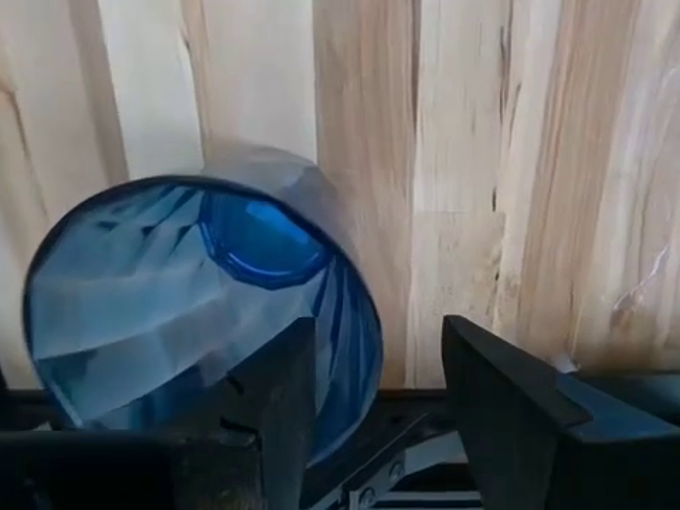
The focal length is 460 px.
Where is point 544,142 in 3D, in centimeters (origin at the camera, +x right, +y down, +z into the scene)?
(9.2, -5.0, 20.5)

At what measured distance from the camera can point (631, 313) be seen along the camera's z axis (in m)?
0.23

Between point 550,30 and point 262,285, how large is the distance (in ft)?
0.55

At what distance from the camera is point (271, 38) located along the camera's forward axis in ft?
0.63

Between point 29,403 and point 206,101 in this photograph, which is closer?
point 206,101

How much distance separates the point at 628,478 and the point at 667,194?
21.0cm

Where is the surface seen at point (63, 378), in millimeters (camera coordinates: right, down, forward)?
(-74, 33, 122)

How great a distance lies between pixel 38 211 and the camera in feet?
0.74

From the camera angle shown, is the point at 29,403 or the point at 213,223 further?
the point at 29,403

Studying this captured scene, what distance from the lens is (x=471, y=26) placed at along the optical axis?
18.9 centimetres

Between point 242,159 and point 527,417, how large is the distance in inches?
6.82

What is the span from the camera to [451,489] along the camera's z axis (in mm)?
252

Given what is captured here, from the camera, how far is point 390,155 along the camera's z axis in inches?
8.22

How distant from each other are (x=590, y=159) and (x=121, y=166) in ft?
0.71

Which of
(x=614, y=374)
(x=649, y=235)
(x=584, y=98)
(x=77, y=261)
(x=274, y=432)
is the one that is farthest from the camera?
(x=614, y=374)

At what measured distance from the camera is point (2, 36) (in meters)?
0.20

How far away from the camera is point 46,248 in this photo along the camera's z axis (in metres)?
0.11
